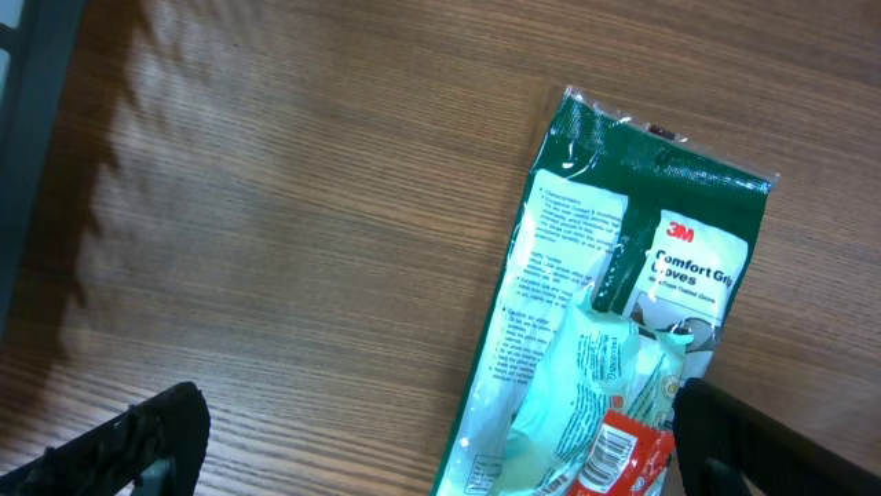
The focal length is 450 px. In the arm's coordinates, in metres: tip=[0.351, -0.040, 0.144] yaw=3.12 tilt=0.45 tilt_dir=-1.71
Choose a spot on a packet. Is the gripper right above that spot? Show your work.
Packet: pixel (635, 234)
Where the gripper would land: (424, 308)
Error right in the picture ≈ 0.114 m
Error up in the picture ≈ 0.041 m
Picture right, in the arm's axes = (cos(yaw), sin(yaw)) = (cos(3.12), sin(3.12)) = (-1.000, 0.022)
Picture up, in the arm's axes = (-sin(yaw), cos(yaw)) = (-0.022, -1.000)
Move = error right × picture right + error up × picture up = 0.114 × (-1.000, 0.022) + 0.041 × (-0.022, -1.000) = (-0.115, -0.038) m
Goal = tip + move = (0.351, -0.040) + (-0.115, -0.038) = (0.236, -0.078) m
Distance to move = √((-0.115)² + (-0.038)²) = 0.121 m
Lined up (within 0.02 m)? 0.121 ≥ 0.02, so no
